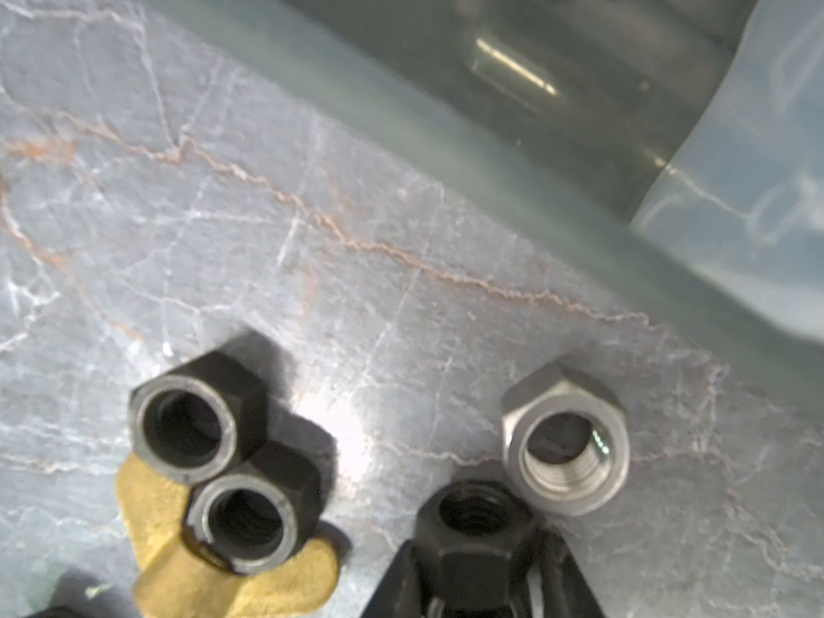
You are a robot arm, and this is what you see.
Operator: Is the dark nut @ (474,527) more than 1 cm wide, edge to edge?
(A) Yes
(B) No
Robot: A
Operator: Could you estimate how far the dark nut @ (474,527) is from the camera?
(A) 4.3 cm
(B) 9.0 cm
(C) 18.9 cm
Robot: B
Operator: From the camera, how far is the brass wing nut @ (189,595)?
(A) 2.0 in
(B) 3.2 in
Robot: B
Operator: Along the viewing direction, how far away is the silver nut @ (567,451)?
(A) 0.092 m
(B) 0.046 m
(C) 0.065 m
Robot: A
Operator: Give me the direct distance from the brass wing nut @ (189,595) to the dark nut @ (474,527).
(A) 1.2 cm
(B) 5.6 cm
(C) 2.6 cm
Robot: B
